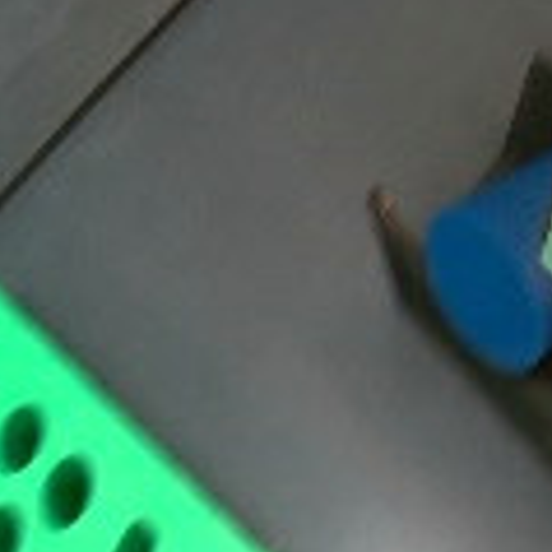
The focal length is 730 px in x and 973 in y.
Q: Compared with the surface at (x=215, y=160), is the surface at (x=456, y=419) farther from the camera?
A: No
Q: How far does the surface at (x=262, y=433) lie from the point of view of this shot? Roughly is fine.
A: Approx. 0.34 m
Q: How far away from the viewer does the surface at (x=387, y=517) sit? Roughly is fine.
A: Approx. 0.31 m
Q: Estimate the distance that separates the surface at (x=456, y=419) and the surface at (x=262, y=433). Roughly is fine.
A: Approx. 0.09 m
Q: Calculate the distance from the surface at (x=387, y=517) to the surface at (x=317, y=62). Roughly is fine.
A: Approx. 0.19 m
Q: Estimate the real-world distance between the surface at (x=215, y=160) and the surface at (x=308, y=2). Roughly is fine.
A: Approx. 0.09 m
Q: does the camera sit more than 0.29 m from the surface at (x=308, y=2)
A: Yes
